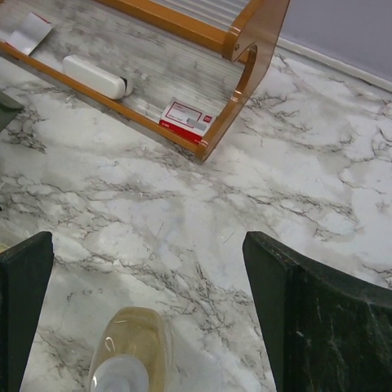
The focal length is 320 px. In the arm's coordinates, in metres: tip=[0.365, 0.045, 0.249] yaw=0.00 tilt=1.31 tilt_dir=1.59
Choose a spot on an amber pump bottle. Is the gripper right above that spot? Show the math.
Amber pump bottle: at (130, 359)
Going straight down, the gripper lands at: (168, 299)
Gap right in the image: about -0.016 m
Gap up in the image: about -0.054 m
Image right, in the arm's axes = (cos(yaw), sin(yaw)) = (cos(0.00), sin(0.00)) = (1.000, 0.000)
Image up, in the arm's axes = (-sin(yaw), cos(yaw)) = (0.000, 1.000)
Move = gap right * image right + gap up * image up = -0.016 * (1.000, 0.000) + (-0.054) * (0.000, 1.000) = (-0.016, -0.054) m
New position = tip + move = (0.365, 0.045) + (-0.016, -0.054) = (0.349, -0.009) m
Distance to move = sqrt((-0.016)^2 + (-0.054)^2) = 0.056 m
Lined up (within 0.02 m)? 0.056 >= 0.02, so no
